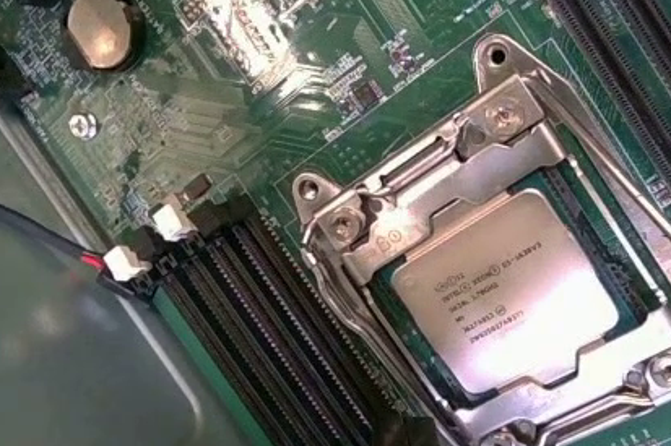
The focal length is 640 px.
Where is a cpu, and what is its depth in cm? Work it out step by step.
Location: (515, 294)
Endpoints: (433, 350), (582, 252)
Span in pixels = sqrt((582 - 433)^2 + (350 - 252)^2) = 178 px
Physical span: about 4.3 cm
Distance from the camera = focal length * physical span / span in pixels = 640 * 4.3 / 178 = 15.5 cm
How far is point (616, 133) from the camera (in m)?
0.140
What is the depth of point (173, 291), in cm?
18.3
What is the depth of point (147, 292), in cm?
18.0
